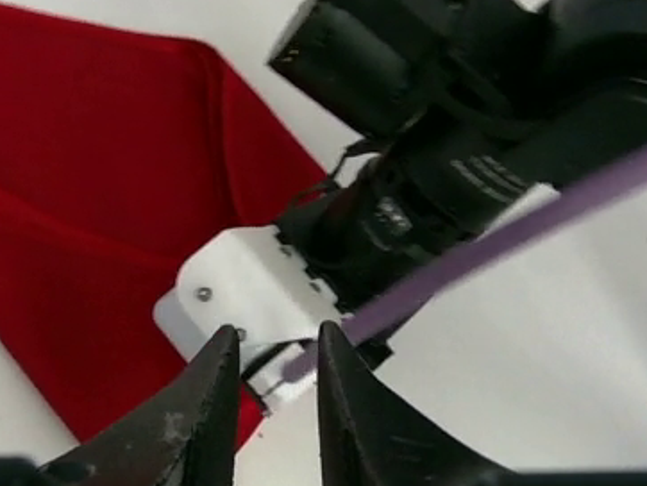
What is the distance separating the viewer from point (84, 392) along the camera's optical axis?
1.204 feet

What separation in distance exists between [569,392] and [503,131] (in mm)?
328

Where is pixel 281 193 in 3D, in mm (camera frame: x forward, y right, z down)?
(467, -29, -33)

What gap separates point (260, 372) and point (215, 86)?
27.3 cm

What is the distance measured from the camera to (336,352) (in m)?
0.128

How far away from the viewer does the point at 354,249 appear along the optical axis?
1.010ft

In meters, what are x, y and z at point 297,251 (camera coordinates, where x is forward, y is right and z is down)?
(0.310, -0.012, 0.004)

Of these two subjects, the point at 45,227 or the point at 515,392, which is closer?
the point at 45,227

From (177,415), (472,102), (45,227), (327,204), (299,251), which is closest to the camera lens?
(177,415)

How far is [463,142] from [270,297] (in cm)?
9.4

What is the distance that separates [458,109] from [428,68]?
18 millimetres

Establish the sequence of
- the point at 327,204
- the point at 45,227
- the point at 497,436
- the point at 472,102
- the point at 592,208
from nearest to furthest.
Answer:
the point at 592,208
the point at 472,102
the point at 327,204
the point at 45,227
the point at 497,436

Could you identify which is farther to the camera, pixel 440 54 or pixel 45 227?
pixel 45 227

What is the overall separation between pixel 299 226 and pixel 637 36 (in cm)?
16.4

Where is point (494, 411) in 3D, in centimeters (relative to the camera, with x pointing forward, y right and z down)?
(48.0, 11.5, 11.4)

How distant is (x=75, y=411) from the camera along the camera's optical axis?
361 mm

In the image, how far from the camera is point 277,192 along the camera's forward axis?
46.7 cm

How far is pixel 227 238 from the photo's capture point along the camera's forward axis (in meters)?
0.267

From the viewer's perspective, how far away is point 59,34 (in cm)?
44.0

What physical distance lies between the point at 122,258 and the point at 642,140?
0.286m

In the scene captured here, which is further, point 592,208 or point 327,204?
point 327,204

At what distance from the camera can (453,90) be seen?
25.2 cm

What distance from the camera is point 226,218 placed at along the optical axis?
0.443 m
